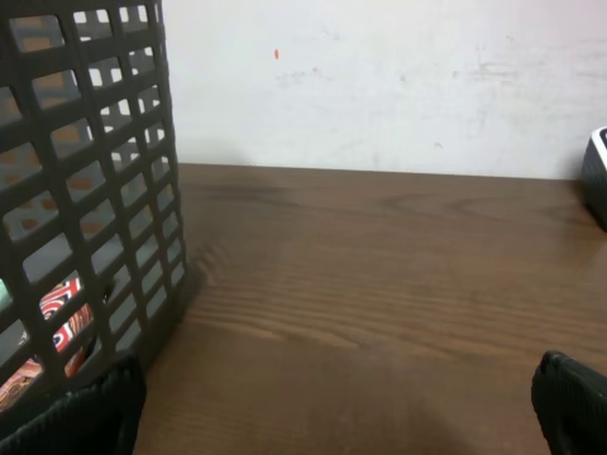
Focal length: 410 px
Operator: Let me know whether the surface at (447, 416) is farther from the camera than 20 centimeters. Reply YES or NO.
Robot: YES
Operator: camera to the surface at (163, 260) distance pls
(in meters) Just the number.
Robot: 0.32
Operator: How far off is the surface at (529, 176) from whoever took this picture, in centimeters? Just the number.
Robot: 56
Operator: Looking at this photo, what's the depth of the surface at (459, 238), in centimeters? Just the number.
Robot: 44
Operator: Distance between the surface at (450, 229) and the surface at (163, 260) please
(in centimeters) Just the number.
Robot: 31
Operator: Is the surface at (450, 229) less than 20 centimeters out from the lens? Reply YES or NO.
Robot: NO
